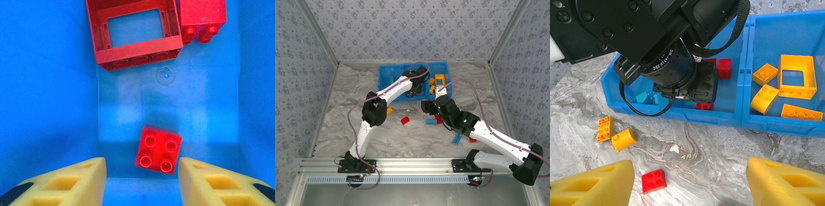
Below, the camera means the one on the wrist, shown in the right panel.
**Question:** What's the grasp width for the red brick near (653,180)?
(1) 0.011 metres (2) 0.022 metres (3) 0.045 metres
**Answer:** 3

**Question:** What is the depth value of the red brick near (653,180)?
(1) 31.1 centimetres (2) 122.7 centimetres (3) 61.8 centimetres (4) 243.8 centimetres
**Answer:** 1

